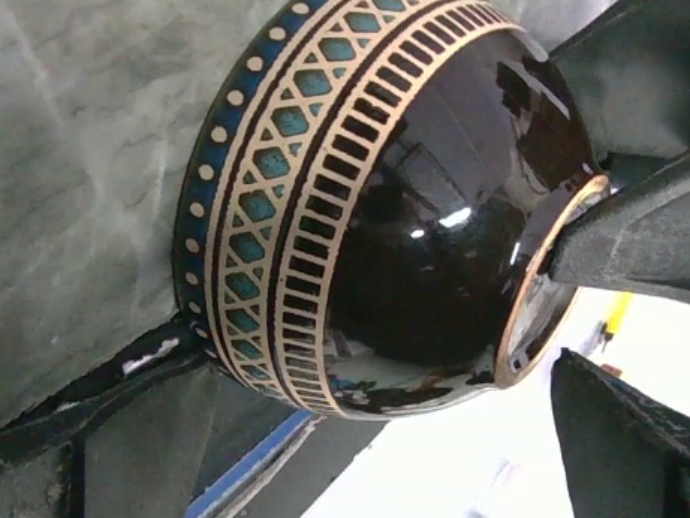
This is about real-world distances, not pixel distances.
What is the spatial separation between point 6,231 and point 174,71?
38 mm

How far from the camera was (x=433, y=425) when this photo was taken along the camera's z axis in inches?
13.00

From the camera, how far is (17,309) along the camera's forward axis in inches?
4.37

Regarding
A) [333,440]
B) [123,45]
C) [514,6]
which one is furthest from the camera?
[333,440]

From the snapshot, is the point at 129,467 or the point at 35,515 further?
the point at 129,467

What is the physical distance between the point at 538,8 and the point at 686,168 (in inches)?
4.43

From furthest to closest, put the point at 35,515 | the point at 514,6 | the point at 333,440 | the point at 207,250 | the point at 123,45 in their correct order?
1. the point at 333,440
2. the point at 514,6
3. the point at 207,250
4. the point at 123,45
5. the point at 35,515

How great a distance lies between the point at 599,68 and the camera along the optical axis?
0.19 meters

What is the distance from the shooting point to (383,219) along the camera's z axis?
11.7cm

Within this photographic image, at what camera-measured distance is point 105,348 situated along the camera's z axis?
0.13 meters

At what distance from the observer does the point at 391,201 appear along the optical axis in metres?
0.12

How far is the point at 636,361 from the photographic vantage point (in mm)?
783

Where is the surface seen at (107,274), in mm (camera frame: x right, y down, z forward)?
(-43, 3, 123)

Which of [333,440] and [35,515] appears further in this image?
[333,440]

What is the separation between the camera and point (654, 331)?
2.495 ft

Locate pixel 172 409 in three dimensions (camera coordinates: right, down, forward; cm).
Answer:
(-3.4, 3.0, 13.2)

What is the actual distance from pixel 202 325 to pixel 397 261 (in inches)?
1.83

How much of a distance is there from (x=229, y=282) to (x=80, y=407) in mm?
35

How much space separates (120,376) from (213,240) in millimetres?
36

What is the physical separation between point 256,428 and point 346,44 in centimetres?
11.4

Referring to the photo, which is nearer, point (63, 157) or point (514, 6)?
point (63, 157)

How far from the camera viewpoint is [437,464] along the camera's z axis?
0.38 metres

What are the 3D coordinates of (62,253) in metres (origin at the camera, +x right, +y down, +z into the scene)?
(-0.047, -0.001, 0.113)
